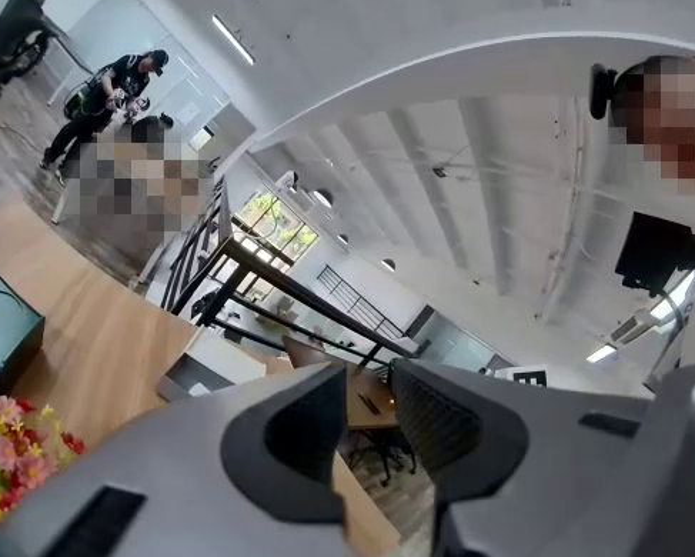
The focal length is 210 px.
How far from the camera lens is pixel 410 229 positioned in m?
5.883

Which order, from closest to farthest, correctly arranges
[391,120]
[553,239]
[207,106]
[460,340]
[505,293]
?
[553,239]
[391,120]
[207,106]
[505,293]
[460,340]

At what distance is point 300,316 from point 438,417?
26.003 ft

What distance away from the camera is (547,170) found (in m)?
1.700

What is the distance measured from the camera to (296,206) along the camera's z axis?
6.937m

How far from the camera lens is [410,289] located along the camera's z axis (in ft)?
21.570

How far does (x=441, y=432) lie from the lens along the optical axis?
7.0cm

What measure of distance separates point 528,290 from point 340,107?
200.31 inches

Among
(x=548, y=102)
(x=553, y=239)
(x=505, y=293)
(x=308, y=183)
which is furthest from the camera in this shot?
(x=308, y=183)

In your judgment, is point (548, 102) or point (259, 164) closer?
point (548, 102)

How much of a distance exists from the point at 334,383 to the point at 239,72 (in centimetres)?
598.6

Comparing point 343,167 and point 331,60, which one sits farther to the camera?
point 343,167

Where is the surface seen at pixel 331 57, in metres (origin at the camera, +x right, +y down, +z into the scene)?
(-0.339, -3.436, 2.388)

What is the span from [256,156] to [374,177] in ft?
14.130

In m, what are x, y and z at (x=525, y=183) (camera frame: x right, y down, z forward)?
(2.271, -1.169, 2.050)

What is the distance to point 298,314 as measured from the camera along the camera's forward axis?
771.1 centimetres

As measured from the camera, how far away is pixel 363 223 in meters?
7.395

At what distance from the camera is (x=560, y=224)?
80.39 inches

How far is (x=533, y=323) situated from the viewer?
4.426m

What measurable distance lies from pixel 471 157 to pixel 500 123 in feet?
2.138

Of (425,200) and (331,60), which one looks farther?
(425,200)

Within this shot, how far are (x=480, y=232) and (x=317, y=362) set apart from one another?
4101mm

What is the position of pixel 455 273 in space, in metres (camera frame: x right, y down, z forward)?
(3.254, -0.100, 6.019)
